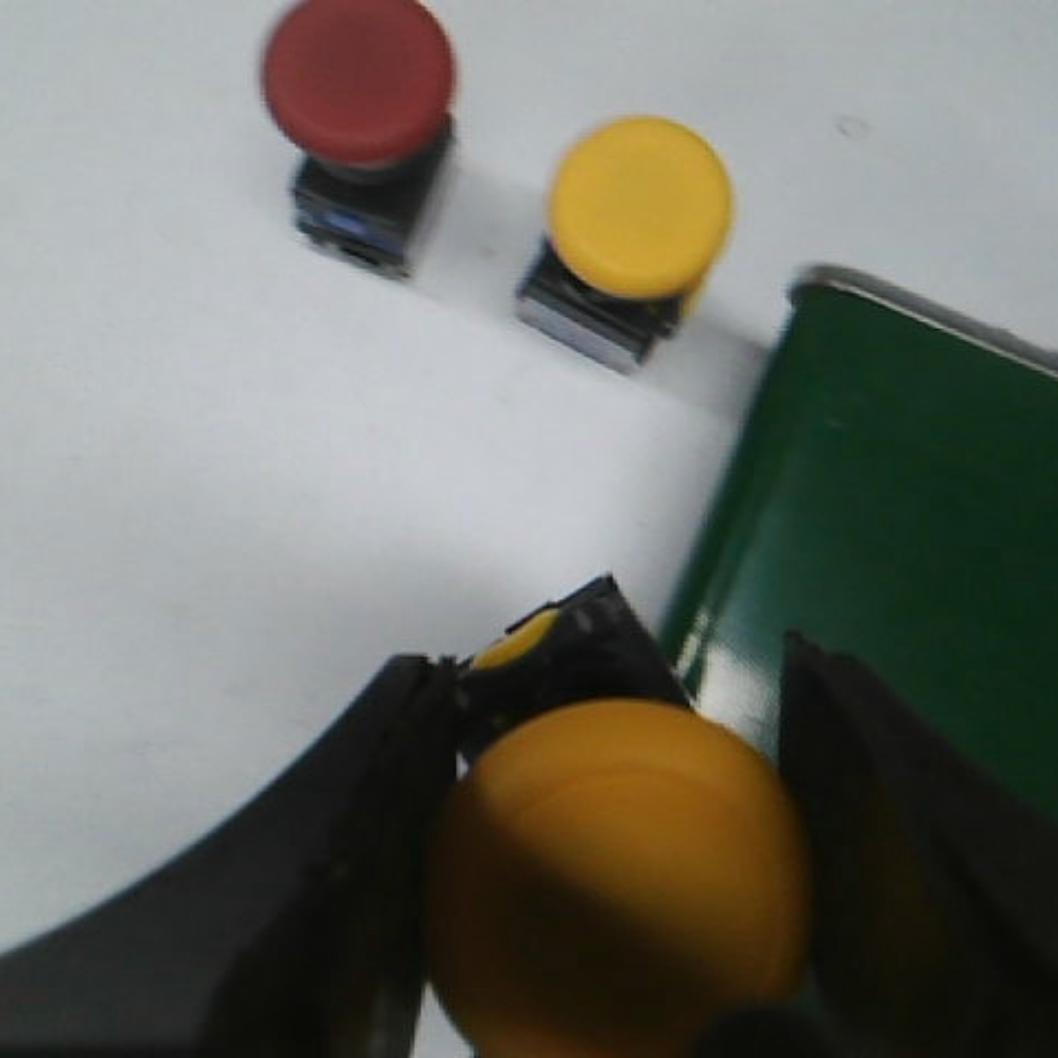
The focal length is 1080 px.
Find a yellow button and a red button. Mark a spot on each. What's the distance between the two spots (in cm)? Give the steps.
Yellow button: pixel (640, 199), depth ≈ 21.8 cm
Red button: pixel (360, 71), depth ≈ 21.5 cm
Difference across the image ≈ 6.1 cm
Depth difference = 21.8 - 21.5 = 0.3 cm
Total distance = sqrt(difference across the image^2 + depth difference^2) = sqrt(6.1^2 + 0.3^2) = 6.1 cm
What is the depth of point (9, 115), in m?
0.280
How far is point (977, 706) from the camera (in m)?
0.218
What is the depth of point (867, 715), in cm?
10.5
